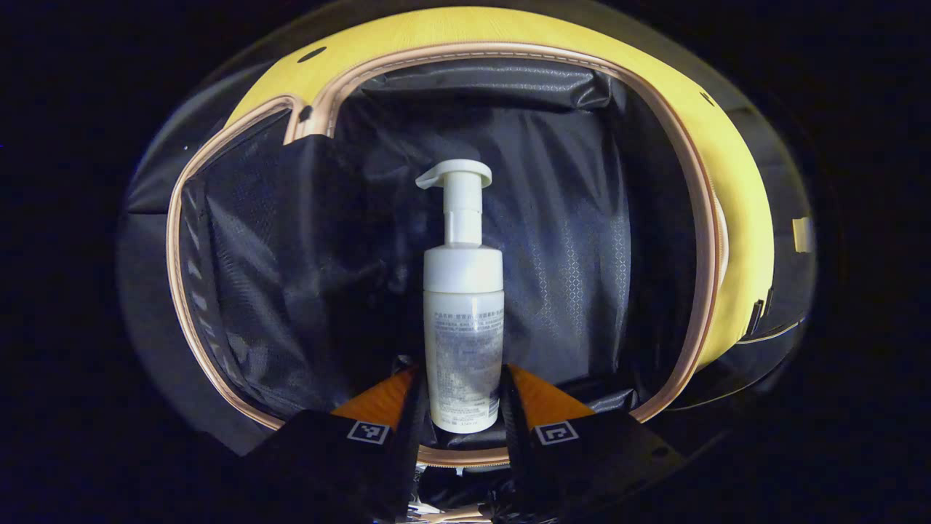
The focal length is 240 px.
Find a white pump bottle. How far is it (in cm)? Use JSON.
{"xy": [464, 320], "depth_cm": 10.7}
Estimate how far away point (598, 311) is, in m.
0.162
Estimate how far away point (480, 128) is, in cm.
14.8
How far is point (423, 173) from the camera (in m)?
0.145
